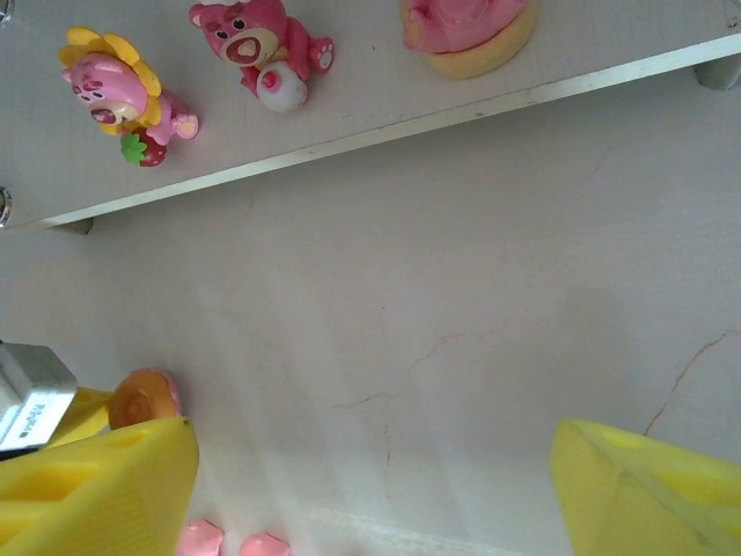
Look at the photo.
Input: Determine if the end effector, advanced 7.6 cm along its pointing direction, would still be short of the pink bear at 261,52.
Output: yep
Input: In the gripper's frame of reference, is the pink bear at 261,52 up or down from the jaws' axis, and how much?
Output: Move 7.1 cm up.
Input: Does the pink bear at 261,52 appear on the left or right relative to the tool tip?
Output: Left, no doubt.
